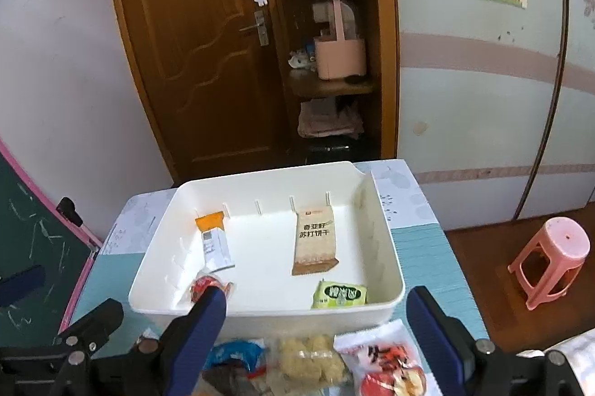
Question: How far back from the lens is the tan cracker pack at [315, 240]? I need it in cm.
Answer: The camera is 40.2 centimeters from the tan cracker pack at [315, 240].

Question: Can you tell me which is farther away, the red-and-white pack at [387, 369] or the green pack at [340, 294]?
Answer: It would be the green pack.

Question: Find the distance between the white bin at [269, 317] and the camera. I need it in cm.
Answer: About 25.2 centimeters from the camera.

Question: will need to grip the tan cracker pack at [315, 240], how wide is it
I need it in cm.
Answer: 5.8 centimeters wide.

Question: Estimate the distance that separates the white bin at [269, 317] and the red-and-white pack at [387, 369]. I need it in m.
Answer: Estimated: 0.124 meters.

